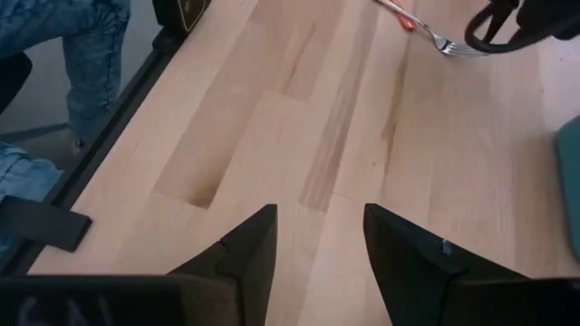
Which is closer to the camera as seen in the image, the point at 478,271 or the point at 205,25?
the point at 478,271

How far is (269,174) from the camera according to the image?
0.849ft

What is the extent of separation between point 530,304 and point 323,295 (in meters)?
0.205

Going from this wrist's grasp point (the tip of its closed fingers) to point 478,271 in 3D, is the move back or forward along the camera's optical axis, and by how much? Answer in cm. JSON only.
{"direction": "back", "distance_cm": 4.9}

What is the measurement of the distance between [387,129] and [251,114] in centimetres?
13.9

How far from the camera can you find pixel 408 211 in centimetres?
27.2

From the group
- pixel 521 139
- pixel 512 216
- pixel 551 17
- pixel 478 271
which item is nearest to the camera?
pixel 478 271

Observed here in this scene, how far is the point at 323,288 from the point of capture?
9.07 inches

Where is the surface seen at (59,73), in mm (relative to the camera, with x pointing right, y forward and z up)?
(-802, 1005, 313)

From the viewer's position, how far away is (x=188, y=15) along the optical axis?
0.916 ft

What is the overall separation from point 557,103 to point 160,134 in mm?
471

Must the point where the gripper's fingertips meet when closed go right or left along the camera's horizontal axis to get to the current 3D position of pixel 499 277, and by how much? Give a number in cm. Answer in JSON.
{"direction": "right", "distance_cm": 3.0}

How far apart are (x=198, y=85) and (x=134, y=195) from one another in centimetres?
11.6

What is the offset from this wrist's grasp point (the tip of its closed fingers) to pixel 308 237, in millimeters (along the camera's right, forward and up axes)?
(2, 135, -41)

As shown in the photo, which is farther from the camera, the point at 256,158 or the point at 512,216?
the point at 512,216

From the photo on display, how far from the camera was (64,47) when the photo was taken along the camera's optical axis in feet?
2.359

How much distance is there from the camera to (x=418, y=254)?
0.227ft

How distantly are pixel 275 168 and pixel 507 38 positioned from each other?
0.386m

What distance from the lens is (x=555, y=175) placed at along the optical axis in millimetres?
326

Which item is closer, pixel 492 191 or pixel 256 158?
pixel 256 158

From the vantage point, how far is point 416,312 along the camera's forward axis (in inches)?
2.80

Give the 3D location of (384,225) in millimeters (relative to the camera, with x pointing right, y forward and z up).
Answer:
(27, 87, -18)

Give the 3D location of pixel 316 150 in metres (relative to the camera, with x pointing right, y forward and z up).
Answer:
(0.022, 0.278, 0.013)

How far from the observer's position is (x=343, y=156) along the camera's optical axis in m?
0.281

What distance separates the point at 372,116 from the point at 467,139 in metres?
0.110

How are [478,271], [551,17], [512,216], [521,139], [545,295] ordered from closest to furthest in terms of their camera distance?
1. [545,295]
2. [478,271]
3. [551,17]
4. [512,216]
5. [521,139]

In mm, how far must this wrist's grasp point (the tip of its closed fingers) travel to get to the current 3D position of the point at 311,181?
155
